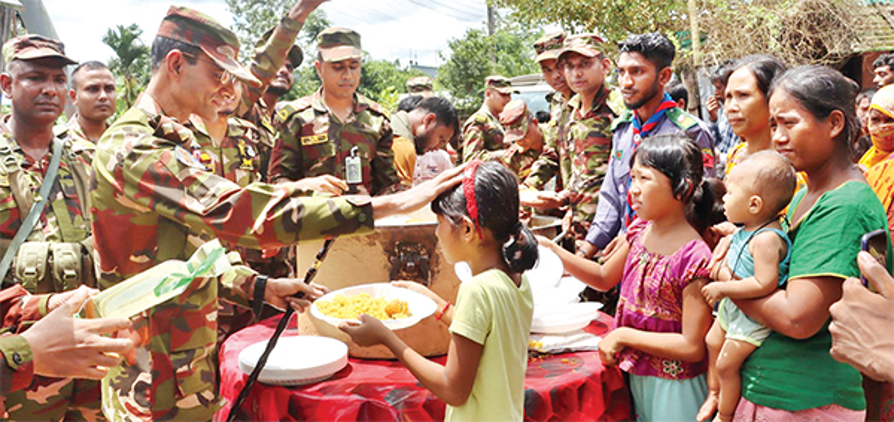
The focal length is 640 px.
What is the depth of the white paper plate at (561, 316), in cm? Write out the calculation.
Opposite edges: (531, 321), (598, 316)
Real span ≈ 28.2 cm
Span in pixels = √((598 − 531)² + (321 − 316)²) = 67 px
Distance from the camera = focal length × real span / span in pixels = 640 × 28.2 / 67 = 269.4 cm
